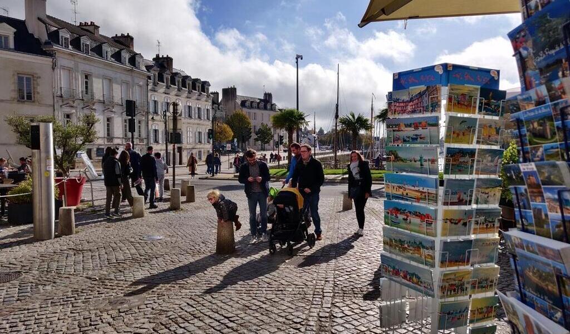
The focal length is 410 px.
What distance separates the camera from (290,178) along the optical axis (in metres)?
9.17

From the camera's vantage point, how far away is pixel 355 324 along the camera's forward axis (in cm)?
454

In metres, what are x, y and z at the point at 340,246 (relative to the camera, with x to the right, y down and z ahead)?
(1.08, 1.56, 8.11)

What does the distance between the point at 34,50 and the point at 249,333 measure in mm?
38929

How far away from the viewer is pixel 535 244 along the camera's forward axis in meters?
2.01

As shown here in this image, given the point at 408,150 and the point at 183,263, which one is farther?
the point at 183,263

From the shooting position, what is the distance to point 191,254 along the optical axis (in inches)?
302

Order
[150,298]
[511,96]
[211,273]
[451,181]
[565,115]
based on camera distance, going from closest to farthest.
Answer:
[565,115], [511,96], [451,181], [150,298], [211,273]

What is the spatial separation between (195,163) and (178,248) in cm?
1967

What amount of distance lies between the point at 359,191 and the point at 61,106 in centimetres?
3606

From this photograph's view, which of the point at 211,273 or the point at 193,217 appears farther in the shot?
the point at 193,217

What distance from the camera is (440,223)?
12.1 ft

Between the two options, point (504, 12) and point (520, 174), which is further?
point (504, 12)

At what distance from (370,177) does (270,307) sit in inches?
182

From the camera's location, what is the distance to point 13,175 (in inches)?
678

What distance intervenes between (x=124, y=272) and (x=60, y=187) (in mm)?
6488

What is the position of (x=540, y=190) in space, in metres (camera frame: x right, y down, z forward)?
(1.25, 0.12, 2.02)

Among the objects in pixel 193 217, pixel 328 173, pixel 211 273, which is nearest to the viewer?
pixel 211 273

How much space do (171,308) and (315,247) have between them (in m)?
3.58

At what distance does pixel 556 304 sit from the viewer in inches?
76.9

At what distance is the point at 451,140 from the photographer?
11.9ft

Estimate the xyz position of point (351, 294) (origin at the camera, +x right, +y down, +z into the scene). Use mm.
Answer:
(882, 1686, 5488)

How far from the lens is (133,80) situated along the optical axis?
151 ft
